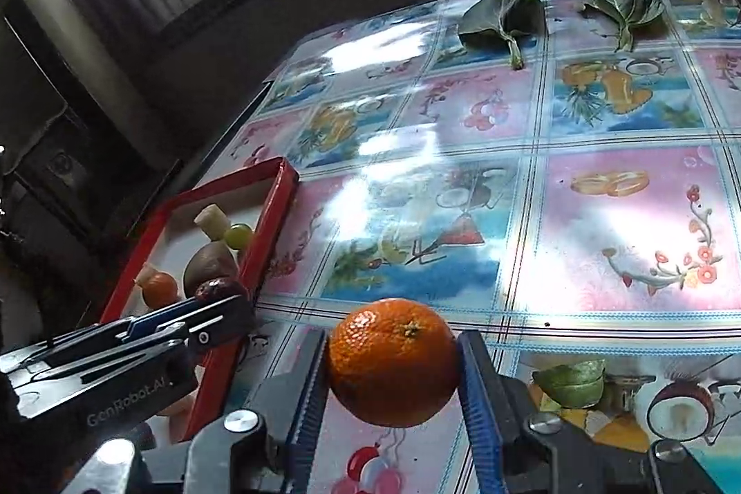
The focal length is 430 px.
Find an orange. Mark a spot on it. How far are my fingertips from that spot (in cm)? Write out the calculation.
Where the fingertips would meet: at (394, 354), depth ≈ 12.9 cm
Orange: at (393, 360), depth ≈ 10.9 cm
Ahead = object depth − fingertip depth = 10.9 − 12.9 = -2.0 cm
Right of the fingertips ≈ 0.0 cm
Down from the fingertips ≈ -0.4 cm
Total distance = √(ahead² + right² + down²) = √((-2.0)² + 0.0² + (-0.4)²) = 2.0 cm
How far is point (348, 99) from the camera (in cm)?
49.7
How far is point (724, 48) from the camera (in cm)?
28.0
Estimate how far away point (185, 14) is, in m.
1.62
